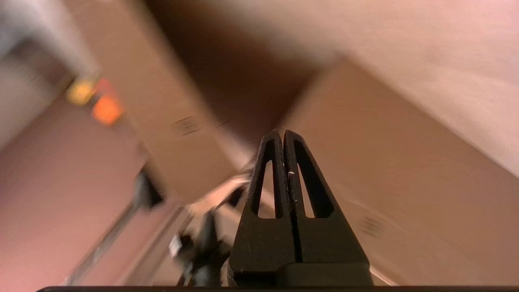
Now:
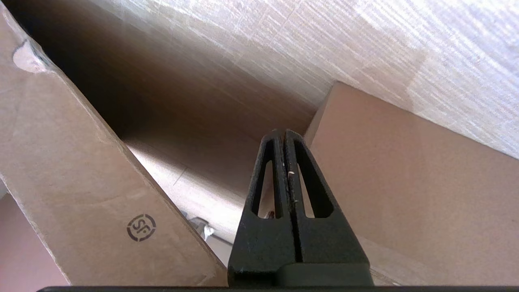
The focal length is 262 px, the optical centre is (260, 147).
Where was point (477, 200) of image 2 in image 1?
out of view
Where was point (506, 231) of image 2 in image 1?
out of view
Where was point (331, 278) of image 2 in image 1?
on the gripper
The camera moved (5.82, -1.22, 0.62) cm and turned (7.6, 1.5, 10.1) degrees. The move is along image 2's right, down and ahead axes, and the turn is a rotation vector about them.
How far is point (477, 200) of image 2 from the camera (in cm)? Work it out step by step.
In image 1: out of view, so can't triangulate
Estimated depth ≈ 13.3 cm
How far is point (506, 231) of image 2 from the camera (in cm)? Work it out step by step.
In image 1: out of view, so can't triangulate
Estimated depth ≈ 12.9 cm
